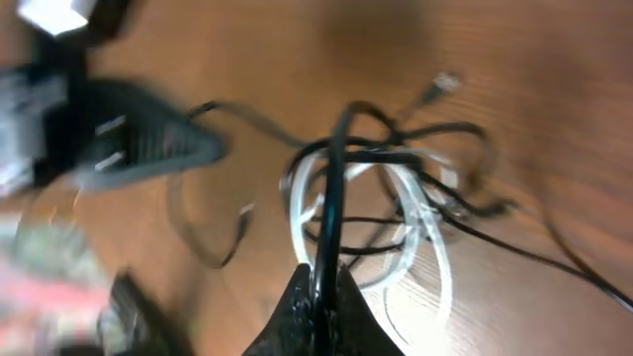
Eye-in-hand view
* **the surface at (x=175, y=259) depth:** 55 cm
* **depth to the surface at (x=559, y=62):** 25 cm
* **depth to the surface at (x=555, y=262):** 24 cm
* **direct distance the surface at (x=608, y=174)–the surface at (x=559, y=62):** 9 cm
* **camera range to the surface at (x=282, y=109):** 43 cm
* **the surface at (x=608, y=174) distance to camera:** 23 cm
